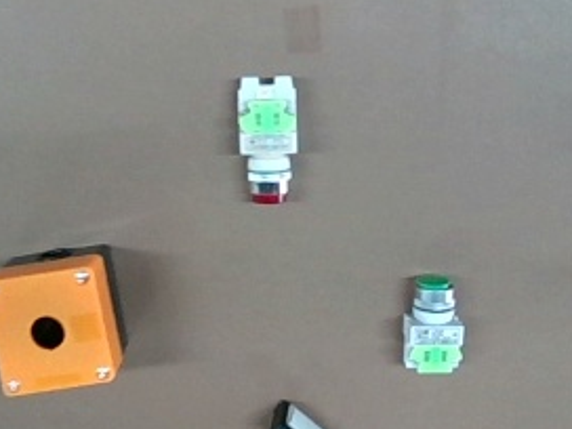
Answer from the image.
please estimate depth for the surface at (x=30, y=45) It's 53.3cm away.
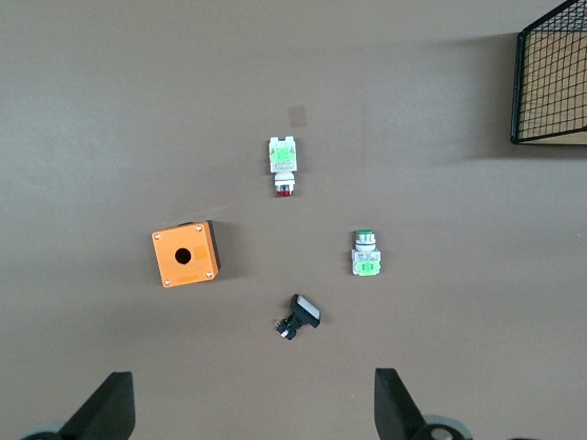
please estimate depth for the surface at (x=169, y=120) It's 58.5cm away.
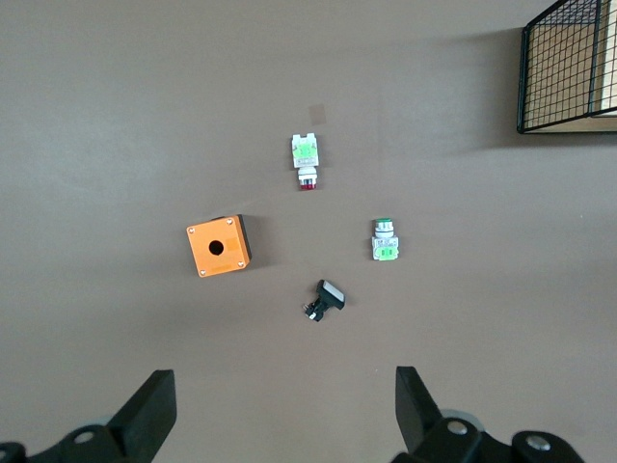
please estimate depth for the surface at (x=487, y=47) It's 56.2cm away.
